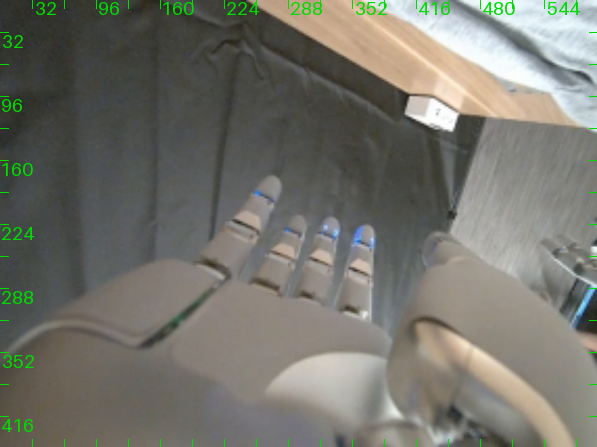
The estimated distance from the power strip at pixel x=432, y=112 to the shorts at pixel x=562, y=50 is 42.8 centimeters.
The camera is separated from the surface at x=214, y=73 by 44.7 centimeters.
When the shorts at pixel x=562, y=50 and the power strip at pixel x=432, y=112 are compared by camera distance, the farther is the power strip.
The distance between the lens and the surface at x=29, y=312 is 43.4 centimeters.
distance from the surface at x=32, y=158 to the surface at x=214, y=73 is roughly 24.8 centimeters
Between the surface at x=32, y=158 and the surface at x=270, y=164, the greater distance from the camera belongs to the surface at x=270, y=164.
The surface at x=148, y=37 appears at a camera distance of 39.8 centimeters.
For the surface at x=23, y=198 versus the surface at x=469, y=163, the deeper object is the surface at x=469, y=163.
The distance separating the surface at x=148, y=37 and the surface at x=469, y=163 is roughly 92.3 centimeters.
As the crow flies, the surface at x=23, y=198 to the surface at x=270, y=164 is 33.2 centimeters.
